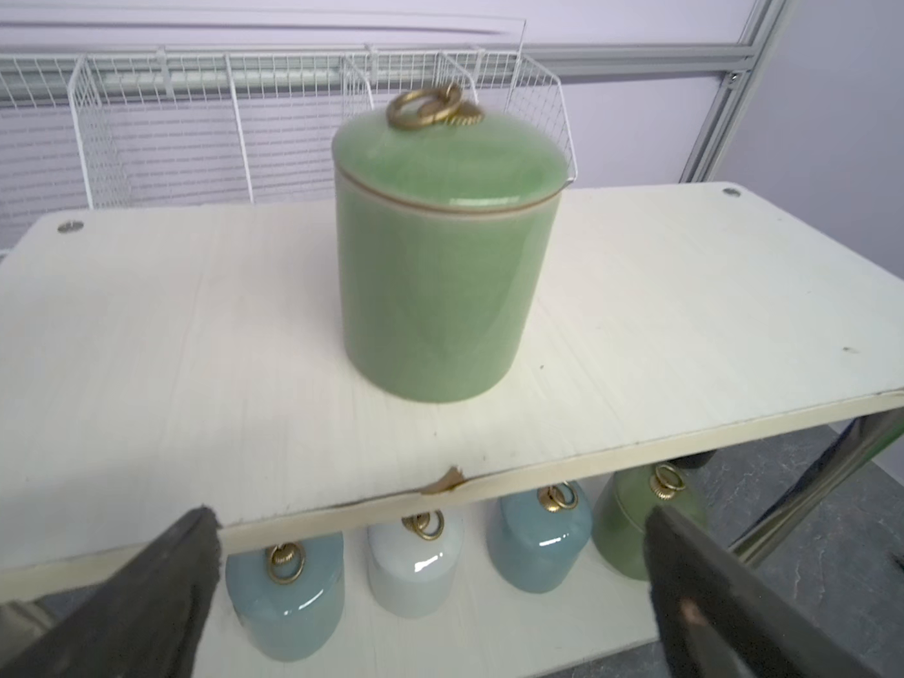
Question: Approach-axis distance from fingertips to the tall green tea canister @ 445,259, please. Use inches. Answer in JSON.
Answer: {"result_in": 2.2}

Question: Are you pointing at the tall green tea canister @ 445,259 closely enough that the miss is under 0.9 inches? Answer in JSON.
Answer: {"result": false}

